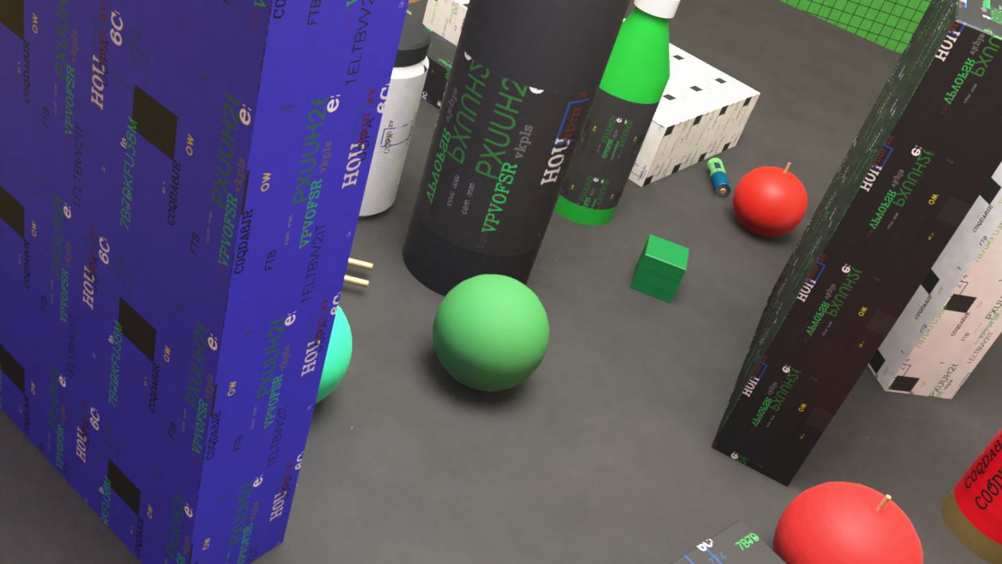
The block near <660, 268> and the battery near <718, 177>: which one is nearer to the camera?
the block
The ball near <490, 332> and the bottle near <619, 115>: which one is nearer to the camera?
the ball
The spot at <3, 390> and the spot at <688, 86>: which one is nearer to the camera?
the spot at <3, 390>
The spot at <160, 187> and the spot at <450, 98>: which one is nearer to the camera?
the spot at <160, 187>
The spot at <920, 288> and the spot at <899, 24>: which one is nearer to the camera?
the spot at <920, 288>
Could you check if the spot at <516, 3> is closer to the camera than 29 cm?
no
